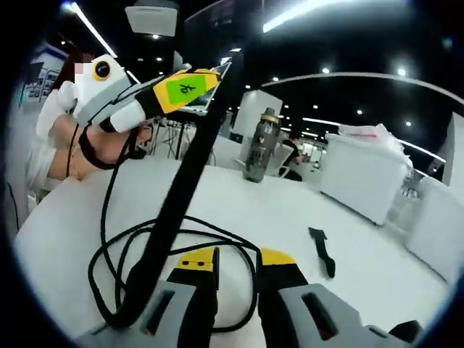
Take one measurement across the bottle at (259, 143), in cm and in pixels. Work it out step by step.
Actual span: about 7.5 cm
Endpoints: (251, 141), (273, 148)
Span in the image = sqrt((273 - 251)^2 + (148 - 141)^2) = 23 px
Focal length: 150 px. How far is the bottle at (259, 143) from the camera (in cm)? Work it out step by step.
Distance = focal length * actual span / span in the image = 150 * 7.5 / 23 = 48.9 cm
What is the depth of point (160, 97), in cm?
9.4
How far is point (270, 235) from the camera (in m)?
0.225
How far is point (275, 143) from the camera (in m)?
0.485
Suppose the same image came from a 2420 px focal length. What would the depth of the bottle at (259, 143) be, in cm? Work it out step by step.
Distance = focal length * actual span / span in the image = 2420 * 7.5 / 23 = 789.1 cm
